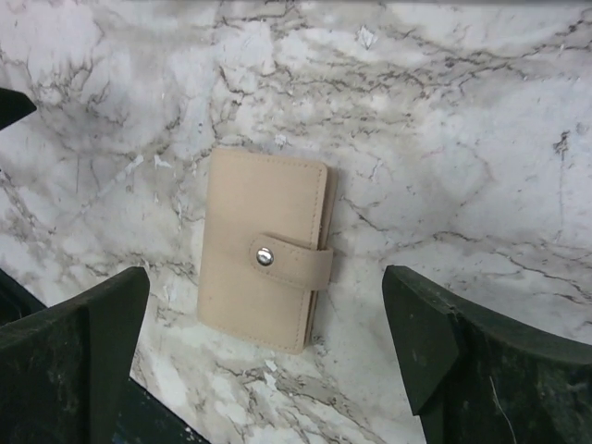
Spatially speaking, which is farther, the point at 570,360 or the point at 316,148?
the point at 316,148

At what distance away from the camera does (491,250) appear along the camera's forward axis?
17.8 centimetres

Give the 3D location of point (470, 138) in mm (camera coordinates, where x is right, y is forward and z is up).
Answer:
(77, 178, 37)

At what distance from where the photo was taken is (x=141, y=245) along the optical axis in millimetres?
293

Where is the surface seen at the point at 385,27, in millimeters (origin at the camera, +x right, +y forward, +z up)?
(42, 191, 93)

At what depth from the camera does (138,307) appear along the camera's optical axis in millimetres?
136

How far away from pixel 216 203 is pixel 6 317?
0.323 m

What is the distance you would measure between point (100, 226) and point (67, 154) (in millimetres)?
70

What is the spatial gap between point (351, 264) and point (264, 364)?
90 mm

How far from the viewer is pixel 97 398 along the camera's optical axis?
0.344ft

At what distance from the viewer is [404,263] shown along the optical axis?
198mm

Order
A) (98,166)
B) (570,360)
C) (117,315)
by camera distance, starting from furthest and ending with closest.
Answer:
(98,166), (117,315), (570,360)

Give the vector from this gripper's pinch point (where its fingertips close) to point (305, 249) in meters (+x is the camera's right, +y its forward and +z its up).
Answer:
(0.016, 0.054, 0.006)

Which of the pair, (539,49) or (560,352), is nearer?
(560,352)

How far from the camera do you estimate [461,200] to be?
18.2 cm

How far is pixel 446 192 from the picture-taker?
0.608ft

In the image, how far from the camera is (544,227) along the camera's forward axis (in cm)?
16.8

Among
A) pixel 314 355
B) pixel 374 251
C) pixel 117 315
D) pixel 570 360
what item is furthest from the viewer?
pixel 314 355

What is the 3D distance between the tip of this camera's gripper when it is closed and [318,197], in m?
0.066

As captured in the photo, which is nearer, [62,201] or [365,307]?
[365,307]

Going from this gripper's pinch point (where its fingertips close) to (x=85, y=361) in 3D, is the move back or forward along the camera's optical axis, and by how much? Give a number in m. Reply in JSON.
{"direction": "back", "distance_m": 0.051}

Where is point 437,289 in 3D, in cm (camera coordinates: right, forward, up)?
(4.1, 11.7, -2.0)

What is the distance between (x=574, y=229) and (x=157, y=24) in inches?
10.43

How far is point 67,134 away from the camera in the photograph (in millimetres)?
327

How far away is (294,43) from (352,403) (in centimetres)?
19.9

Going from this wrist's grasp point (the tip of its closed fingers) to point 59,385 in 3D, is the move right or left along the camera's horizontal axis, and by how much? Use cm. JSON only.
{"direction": "left", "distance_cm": 4.1}

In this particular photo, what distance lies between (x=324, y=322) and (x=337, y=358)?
0.068 ft
